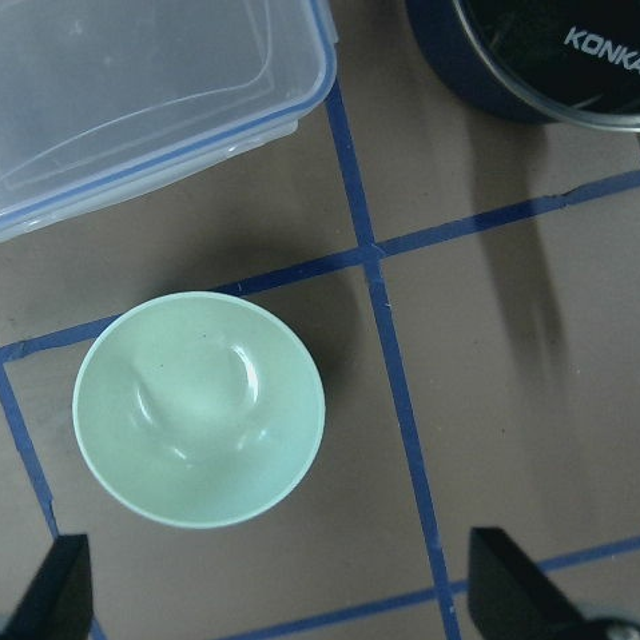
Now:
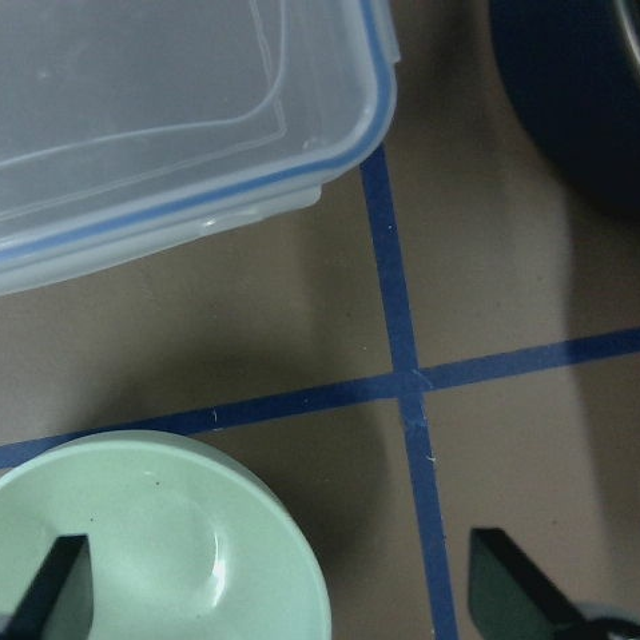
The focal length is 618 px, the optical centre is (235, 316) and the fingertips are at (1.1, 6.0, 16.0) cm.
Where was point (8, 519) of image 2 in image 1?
[112, 361]
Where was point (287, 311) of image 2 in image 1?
[284, 211]
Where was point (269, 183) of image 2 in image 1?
[267, 121]
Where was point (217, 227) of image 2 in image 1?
[236, 151]
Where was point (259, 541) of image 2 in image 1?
[276, 363]
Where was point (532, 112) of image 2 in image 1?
[435, 60]
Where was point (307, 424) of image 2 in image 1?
[303, 287]
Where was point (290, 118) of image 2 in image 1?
[277, 80]
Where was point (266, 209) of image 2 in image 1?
[265, 137]
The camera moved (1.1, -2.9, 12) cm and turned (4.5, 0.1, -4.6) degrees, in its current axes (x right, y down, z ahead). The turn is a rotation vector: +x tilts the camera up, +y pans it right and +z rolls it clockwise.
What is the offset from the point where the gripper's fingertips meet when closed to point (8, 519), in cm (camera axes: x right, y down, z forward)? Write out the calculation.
Match in image 1: (112, 361)
Lens distortion: small
Corrected for the turn = (112, 361) rotated by (-4.5, -0.1, 4.6) degrees = (105, 400)
Shift in y = 400 − 519 = -119 px
Pixels from centre = 400 − 316 = 84 px
Depth = (focal length × move down − pixels from centre × move ahead) / shift = (618 × (-2.9) − 84 × 12) / (-119) = (-1792.2 − 1008) / (-119) = -2800.2 / (-119) = 23.5 cm
Right of the camera = (x − centre x) × depth / focal length = (8 − 235) × 23.5 / 618 = -8.6 cm
Down from the camera = (y − centre y) × depth / focal length = (519 − 316) × 23.5 / 618 = 7.7 cm
Offset = (right, down, depth) − fingertips = (-8.6, 7.7, 23.5) − (1.1, 6.0, 16.0) = (-9.7, 1.7, 7.5) cm
Between the fingers? no
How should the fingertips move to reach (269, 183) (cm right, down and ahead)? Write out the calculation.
Match in image 1: (267, 121)
Lens distortion: small
Corrected for the turn = (267, 121) rotated by (-4.5, -0.1, 4.6) degrees = (279, 176)
Shift in x = 279 − 269 = 10 px
Pixels from centre = 279 − 235 = 44 px
Depth = (focal length × move right − pixels from centre × move ahead) / shift = (618 × 1.1 − 44 × 12) / 10 = (679.8 − 528) / 10 = 151.8 / 10 = 15.2 cm
Right of the camera = (x − centre x) × depth / focal length = (269 − 235) × 15.2 / 618 = 0.8 cm
Down from the camera = (y − centre y) × depth / focal length = (183 − 316) × 15.2 / 618 = -3.3 cm
Offset = (right, down, depth) − fingertips = (0.8, -3.3, 15.2) − (1.1, 6.0, 16.0) = (-0.3, -9.3, -0.8) cm
Between the fingers? no
